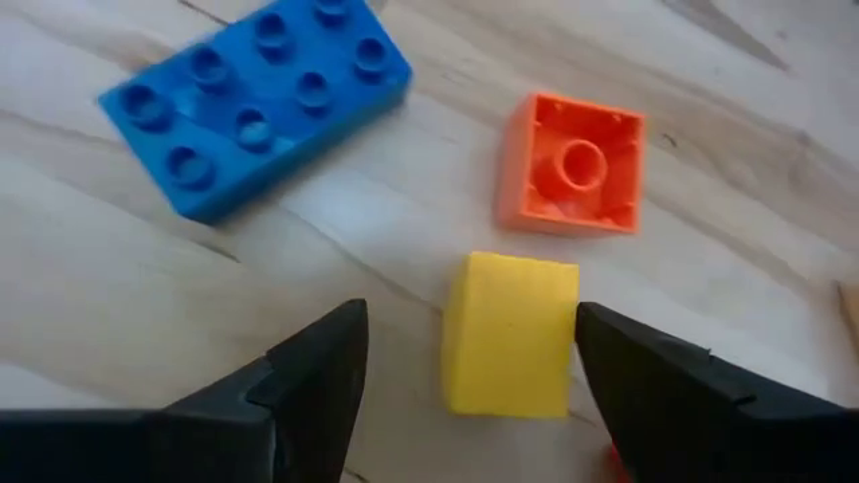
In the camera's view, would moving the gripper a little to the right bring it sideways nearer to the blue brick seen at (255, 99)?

no

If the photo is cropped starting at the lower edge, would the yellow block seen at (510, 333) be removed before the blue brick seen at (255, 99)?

yes

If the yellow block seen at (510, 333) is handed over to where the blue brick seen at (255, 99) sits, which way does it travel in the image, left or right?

left

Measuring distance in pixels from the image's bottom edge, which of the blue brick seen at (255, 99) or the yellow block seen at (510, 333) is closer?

the yellow block

